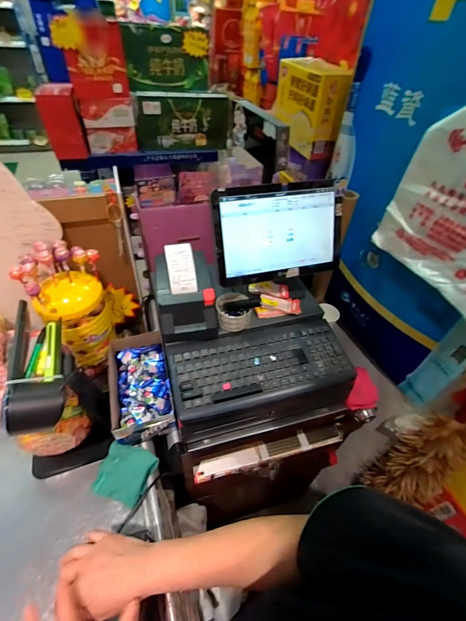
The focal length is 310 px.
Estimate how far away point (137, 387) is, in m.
0.678
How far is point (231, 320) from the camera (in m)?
0.690
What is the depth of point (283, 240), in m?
0.661
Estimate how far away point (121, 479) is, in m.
0.596
